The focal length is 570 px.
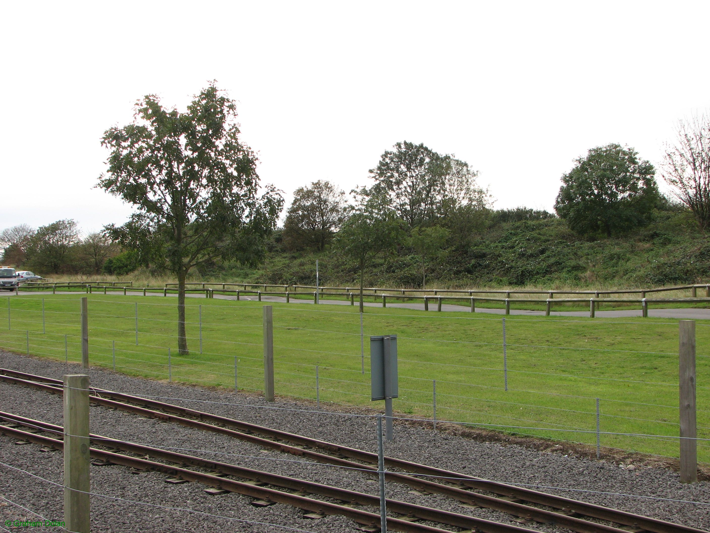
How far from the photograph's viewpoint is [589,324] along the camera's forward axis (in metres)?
18.5

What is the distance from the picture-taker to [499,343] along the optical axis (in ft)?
51.4

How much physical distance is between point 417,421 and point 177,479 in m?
4.02

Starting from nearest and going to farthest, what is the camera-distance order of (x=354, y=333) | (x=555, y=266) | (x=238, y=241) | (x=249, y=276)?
(x=238, y=241) < (x=354, y=333) < (x=555, y=266) < (x=249, y=276)

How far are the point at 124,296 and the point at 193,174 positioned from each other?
25.0m

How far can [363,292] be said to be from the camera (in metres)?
36.9

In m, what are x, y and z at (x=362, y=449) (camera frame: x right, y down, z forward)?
(0.11, 2.56, 8.00)

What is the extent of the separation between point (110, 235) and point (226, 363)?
491 cm

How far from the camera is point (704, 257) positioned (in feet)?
105

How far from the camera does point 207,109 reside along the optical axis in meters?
15.8

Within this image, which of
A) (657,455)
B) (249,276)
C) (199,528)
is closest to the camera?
(199,528)

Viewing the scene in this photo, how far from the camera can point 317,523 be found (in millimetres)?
5605

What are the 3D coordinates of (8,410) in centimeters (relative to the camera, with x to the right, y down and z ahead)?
(-650, 270, 1066)

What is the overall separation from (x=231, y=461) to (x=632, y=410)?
264 inches

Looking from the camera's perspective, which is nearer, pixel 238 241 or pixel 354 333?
pixel 238 241

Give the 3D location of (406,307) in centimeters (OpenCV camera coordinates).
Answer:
(246, 196, 2712)

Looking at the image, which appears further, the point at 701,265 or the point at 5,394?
the point at 701,265

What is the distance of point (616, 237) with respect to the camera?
41.6 m

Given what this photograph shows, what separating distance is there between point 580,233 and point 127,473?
42.8 metres

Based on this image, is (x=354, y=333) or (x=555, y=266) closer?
(x=354, y=333)

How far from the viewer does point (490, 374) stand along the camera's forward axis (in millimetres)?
12961

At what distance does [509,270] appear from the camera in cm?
4253

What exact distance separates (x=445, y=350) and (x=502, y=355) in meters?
1.59
